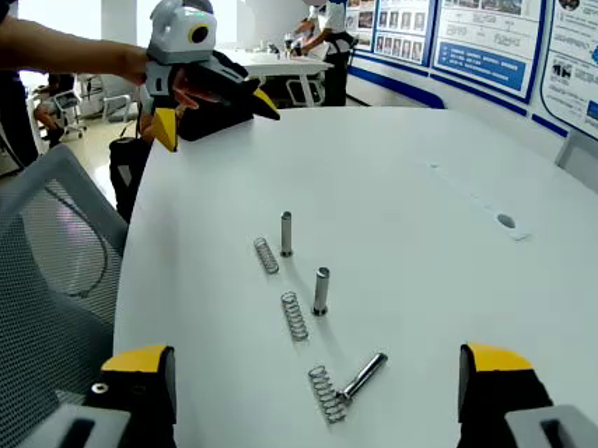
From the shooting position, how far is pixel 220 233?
1.268 ft

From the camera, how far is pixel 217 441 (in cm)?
17.8

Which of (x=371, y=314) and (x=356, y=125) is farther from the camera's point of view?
(x=356, y=125)

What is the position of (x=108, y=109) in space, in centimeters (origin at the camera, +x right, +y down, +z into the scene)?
(-162.6, -93.0, 197.9)

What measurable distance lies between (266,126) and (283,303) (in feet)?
1.842

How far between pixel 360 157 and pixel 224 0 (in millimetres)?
4416

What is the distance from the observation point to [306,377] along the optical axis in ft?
0.759

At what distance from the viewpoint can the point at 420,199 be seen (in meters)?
0.473

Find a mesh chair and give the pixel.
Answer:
(32, 272)

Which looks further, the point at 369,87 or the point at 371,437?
the point at 369,87

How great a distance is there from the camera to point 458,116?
1013mm

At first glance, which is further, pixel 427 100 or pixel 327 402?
pixel 427 100

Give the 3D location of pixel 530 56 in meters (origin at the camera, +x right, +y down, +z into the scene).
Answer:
(1.688, -1.226, 1.409)

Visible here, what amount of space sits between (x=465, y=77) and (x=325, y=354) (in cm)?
275.8

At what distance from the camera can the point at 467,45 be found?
1.953 metres

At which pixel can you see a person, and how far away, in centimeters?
(325, 25), 220.5 centimeters

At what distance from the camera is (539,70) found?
1377 millimetres

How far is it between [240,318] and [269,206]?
202mm

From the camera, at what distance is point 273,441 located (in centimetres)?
18.3
